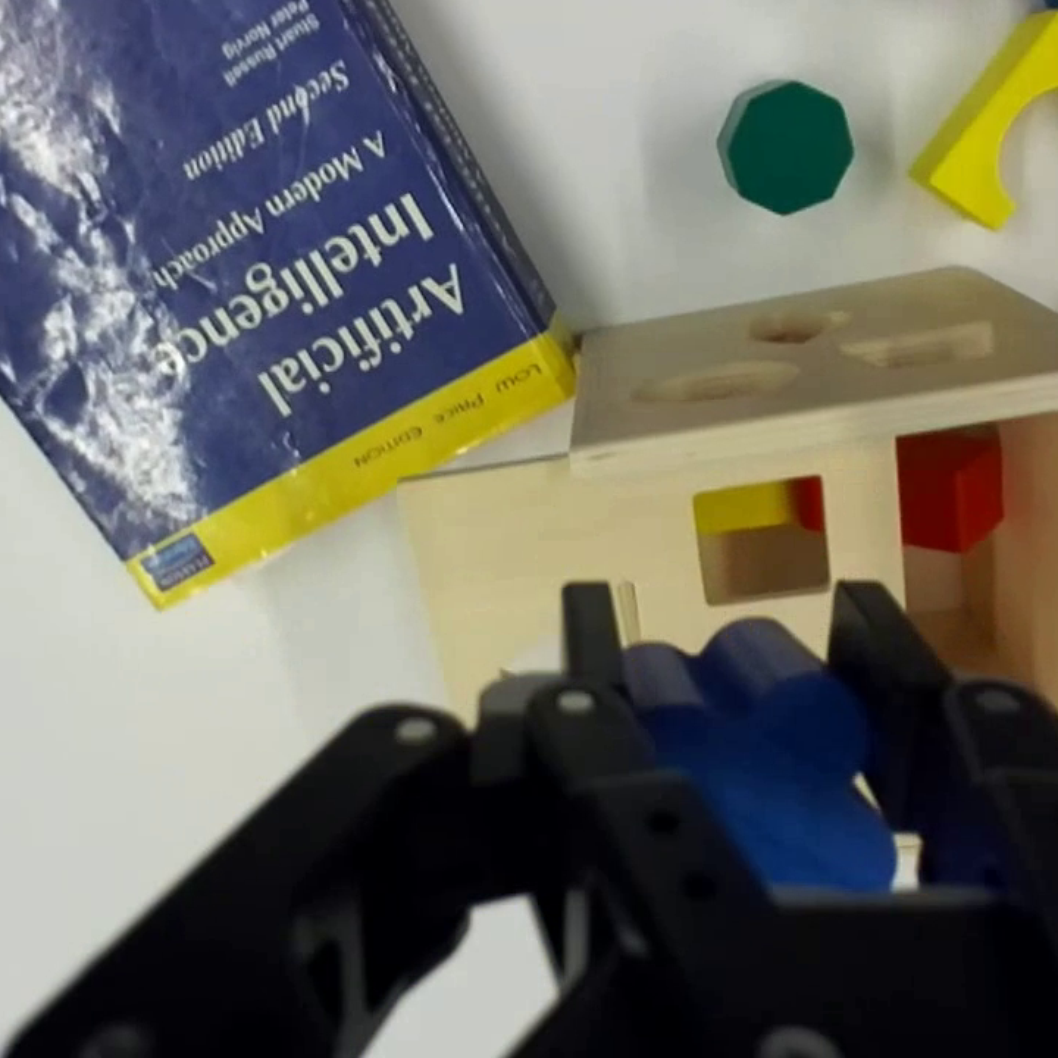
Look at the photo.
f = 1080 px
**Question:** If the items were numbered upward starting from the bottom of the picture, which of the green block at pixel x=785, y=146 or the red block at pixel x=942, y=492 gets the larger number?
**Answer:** The green block

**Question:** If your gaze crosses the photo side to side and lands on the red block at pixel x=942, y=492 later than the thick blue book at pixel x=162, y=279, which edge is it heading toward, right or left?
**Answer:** Right

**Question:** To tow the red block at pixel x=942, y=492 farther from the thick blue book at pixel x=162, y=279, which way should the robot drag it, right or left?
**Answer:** Right

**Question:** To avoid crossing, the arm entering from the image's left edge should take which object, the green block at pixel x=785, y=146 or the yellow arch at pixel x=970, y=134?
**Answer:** The green block

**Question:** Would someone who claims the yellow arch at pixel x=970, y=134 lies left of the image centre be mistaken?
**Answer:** Yes

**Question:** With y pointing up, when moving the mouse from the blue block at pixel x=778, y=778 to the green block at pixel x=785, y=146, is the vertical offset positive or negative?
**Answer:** Positive

